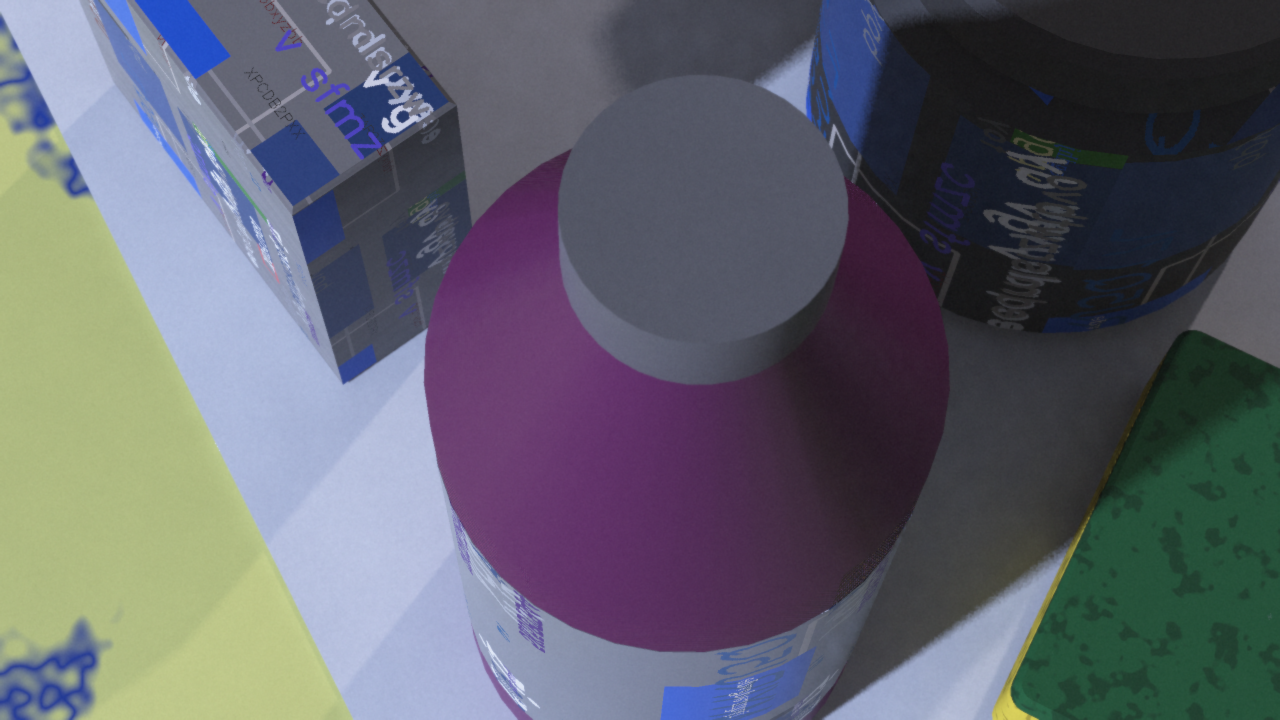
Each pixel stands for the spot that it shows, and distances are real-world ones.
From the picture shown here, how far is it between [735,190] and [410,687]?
6.70 inches

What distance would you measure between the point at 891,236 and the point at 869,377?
2.6 cm

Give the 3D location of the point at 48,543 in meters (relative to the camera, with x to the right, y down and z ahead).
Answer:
(-0.098, 0.030, 0.414)

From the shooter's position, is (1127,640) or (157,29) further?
(1127,640)

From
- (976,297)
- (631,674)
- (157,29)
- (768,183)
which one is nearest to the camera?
(768,183)

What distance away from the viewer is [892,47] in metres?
0.362

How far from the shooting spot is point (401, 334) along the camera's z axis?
420 millimetres

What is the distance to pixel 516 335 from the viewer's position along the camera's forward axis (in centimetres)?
28.5

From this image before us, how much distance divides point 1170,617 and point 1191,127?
0.080 meters

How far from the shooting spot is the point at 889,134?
15.07 inches

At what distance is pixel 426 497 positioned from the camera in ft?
1.367

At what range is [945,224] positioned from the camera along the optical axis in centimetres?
39.3

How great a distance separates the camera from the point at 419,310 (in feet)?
1.367

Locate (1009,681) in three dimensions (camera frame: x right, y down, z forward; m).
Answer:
(0.058, 0.051, 0.395)

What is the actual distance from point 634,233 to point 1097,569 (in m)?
0.156

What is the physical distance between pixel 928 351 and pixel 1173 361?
4.37 inches

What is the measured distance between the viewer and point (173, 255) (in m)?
0.430

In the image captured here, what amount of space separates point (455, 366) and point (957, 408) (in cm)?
14.7

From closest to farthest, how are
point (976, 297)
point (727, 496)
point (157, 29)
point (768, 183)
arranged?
point (768, 183), point (727, 496), point (157, 29), point (976, 297)

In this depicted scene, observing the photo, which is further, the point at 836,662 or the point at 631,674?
the point at 836,662

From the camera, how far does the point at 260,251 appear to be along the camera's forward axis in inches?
16.04

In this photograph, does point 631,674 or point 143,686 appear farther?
point 143,686

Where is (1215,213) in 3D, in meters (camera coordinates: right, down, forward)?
(0.088, -0.022, 0.383)
